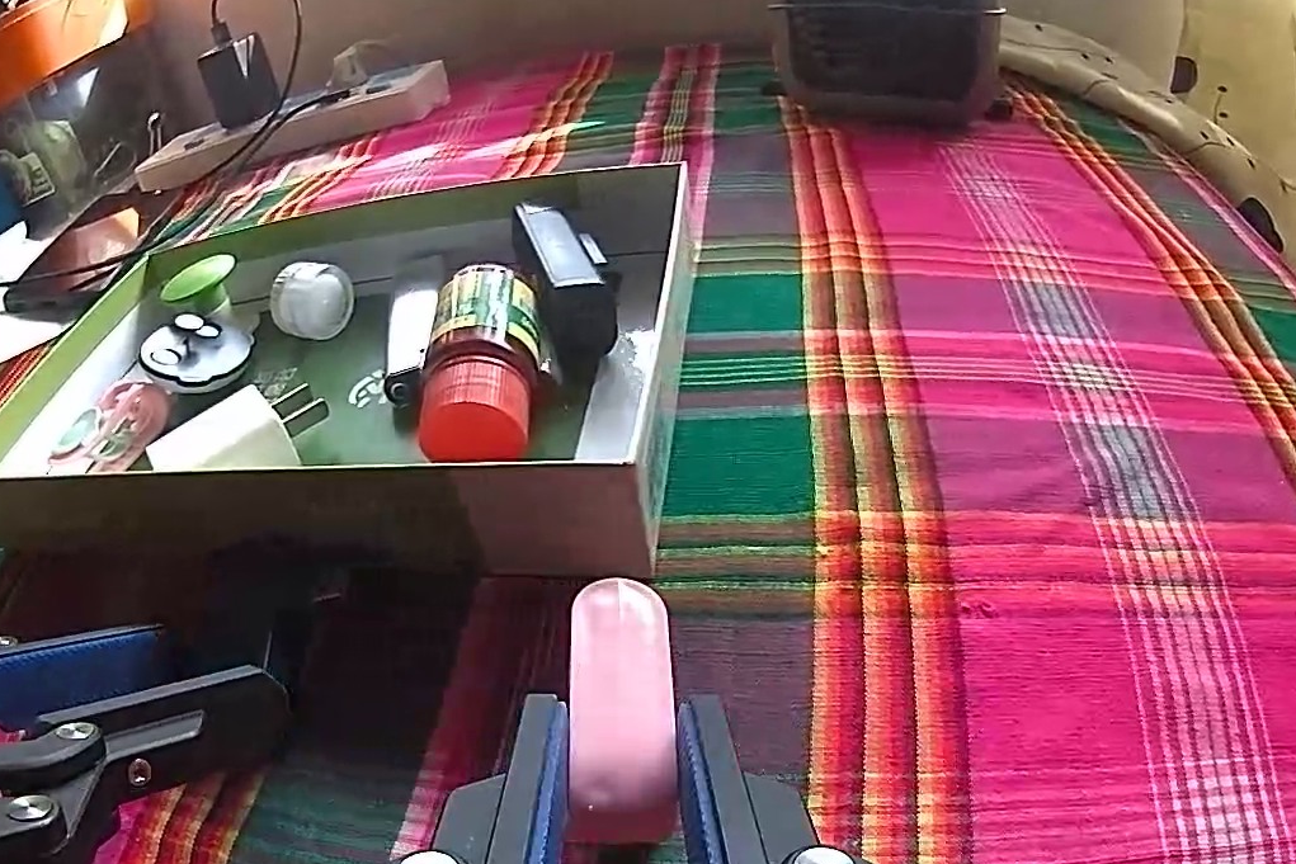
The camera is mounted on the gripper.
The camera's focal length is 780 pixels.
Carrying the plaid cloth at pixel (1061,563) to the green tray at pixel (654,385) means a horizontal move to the left in the frame.
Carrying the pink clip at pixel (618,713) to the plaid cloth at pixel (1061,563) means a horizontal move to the right in the frame.
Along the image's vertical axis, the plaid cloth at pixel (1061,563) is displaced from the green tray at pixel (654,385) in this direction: down.
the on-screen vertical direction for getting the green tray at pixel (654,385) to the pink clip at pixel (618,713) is down
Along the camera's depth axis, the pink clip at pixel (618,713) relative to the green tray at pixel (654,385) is closer.
